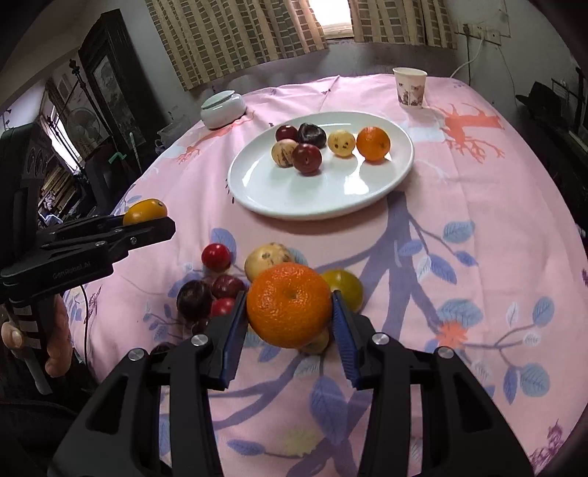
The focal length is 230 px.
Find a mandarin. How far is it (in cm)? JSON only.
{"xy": [289, 305], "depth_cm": 10.4}
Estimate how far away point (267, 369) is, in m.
0.16
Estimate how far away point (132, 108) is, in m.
1.14
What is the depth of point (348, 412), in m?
0.12
